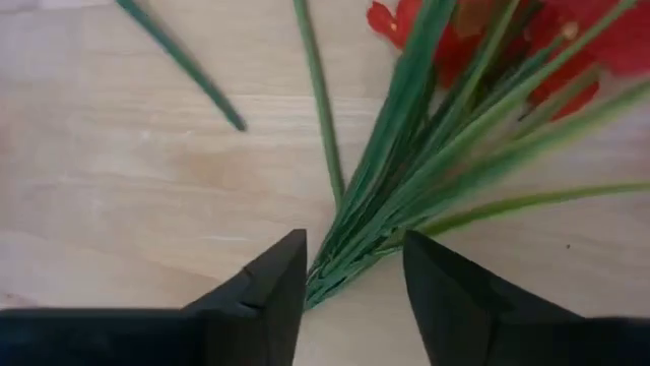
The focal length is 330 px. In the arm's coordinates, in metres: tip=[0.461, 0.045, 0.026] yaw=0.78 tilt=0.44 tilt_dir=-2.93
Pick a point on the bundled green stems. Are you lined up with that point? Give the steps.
Bundled green stems: pixel (349, 258)
Going straight down, the gripper lands at: (371, 227)
Error right in the image ≈ -0.008 m
Error up in the image ≈ -0.013 m
Image right, in the arm's axes = (cos(yaw), sin(yaw)) = (cos(0.78), sin(0.78)) = (0.711, 0.703)
Image up, in the arm's axes = (-sin(yaw), cos(yaw)) = (-0.703, 0.711)
Move = error right × image right + error up × image up = -0.008 × (0.711, 0.703) + (-0.013) × (-0.703, 0.711) = (0.003, -0.015) m
New position = tip + move = (0.461, 0.045) + (0.003, -0.015) = (0.464, 0.030) m
Distance to move = √(0.003² + (-0.015)²) = 0.015 m
Lined up (within 0.02 m)? 0.015 < 0.02, so yes
